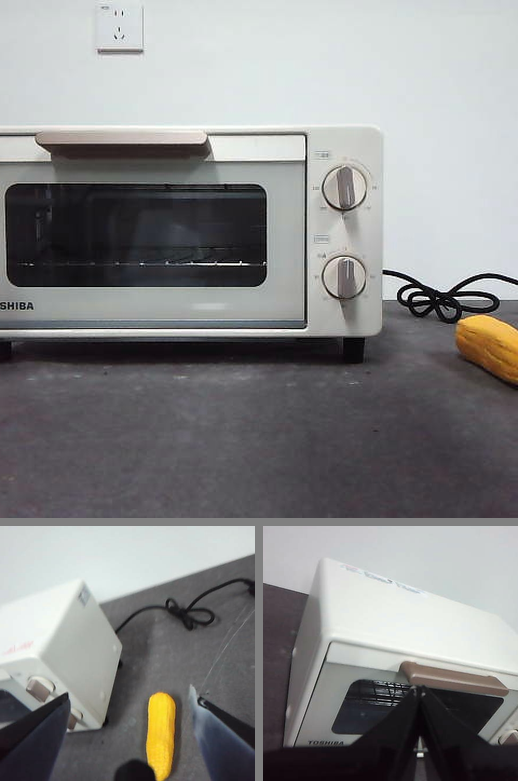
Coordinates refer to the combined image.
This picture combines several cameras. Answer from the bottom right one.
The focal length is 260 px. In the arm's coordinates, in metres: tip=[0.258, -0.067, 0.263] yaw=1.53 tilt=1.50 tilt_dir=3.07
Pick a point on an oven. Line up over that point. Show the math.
Oven: pixel (403, 635)
Going straight down, the gripper lands at: (383, 772)
Offset right in the picture ≈ -0.002 m
Offset up in the picture ≈ 0.163 m
Picture right, in the arm's axes = (cos(yaw), sin(yaw)) = (cos(1.53), sin(1.53)) = (0.041, 0.999)
Picture up, in the arm's axes = (-sin(yaw), cos(yaw)) = (-0.999, 0.041)
Move = offset right × picture right + offset up × picture up = -0.002 × (0.041, 0.999) + 0.163 × (-0.999, 0.041) = (-0.163, 0.005) m
New position = tip + move = (0.258, -0.067) + (-0.163, 0.005) = (0.095, -0.062) m
Length of the move = √((-0.163)² + 0.005²) = 0.163 m
Lined up before moving (within 0.02 m)? 0.163 ≥ 0.02, so no
